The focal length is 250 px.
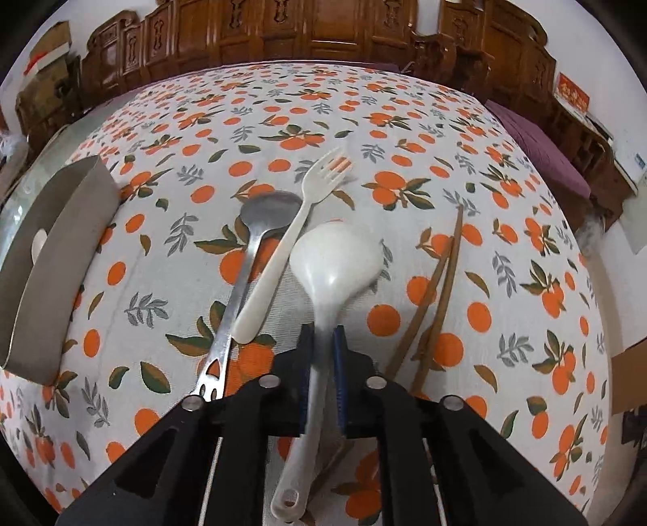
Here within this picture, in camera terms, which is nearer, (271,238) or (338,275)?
(338,275)

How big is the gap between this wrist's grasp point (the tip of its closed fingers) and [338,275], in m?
0.038

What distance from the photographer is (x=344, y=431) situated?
0.217 feet

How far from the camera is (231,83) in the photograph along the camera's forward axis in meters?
0.334

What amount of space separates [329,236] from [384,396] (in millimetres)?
101

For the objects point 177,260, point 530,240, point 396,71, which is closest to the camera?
point 177,260

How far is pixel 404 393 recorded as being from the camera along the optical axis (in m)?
0.074

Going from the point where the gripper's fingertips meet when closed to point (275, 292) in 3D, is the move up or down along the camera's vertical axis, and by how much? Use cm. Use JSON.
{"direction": "up", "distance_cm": 2.5}

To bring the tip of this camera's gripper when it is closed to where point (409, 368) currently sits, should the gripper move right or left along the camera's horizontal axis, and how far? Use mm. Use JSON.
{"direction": "right", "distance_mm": 47}

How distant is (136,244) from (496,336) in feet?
0.890

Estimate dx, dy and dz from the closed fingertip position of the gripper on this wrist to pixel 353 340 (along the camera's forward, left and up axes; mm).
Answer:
(1, -16, 0)

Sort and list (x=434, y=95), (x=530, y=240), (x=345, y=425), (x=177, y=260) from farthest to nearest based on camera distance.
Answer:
(x=434, y=95), (x=530, y=240), (x=177, y=260), (x=345, y=425)

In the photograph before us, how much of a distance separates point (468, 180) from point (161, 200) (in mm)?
293

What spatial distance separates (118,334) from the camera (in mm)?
121

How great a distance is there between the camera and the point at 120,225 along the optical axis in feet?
0.545

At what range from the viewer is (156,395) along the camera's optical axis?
0.107m

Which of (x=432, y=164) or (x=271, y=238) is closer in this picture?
(x=271, y=238)

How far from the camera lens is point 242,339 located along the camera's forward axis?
12.7 cm

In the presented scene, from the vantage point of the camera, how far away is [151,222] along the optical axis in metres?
0.167

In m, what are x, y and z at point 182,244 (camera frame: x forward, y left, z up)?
(0.157, 0.100, 0.020)

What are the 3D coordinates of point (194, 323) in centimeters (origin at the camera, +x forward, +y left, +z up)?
(13.0, 7.5, -2.9)

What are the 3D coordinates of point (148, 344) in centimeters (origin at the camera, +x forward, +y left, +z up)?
(12.1, 10.6, -4.3)

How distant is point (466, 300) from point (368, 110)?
26.6 centimetres

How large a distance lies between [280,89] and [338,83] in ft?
0.325

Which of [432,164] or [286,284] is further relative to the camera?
[432,164]

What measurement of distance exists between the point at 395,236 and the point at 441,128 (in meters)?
0.226

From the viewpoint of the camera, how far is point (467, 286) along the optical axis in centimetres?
14.9
